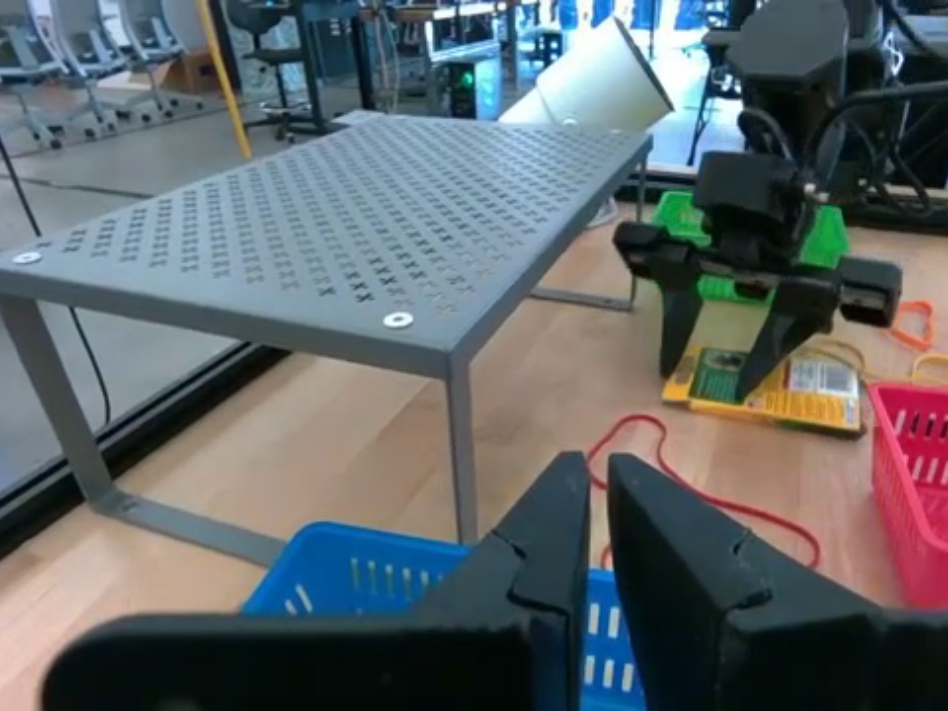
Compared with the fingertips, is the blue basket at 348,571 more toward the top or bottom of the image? bottom
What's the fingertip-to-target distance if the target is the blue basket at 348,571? 0.162 m
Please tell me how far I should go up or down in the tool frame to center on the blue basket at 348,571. 0.099 m down
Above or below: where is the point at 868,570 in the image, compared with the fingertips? below
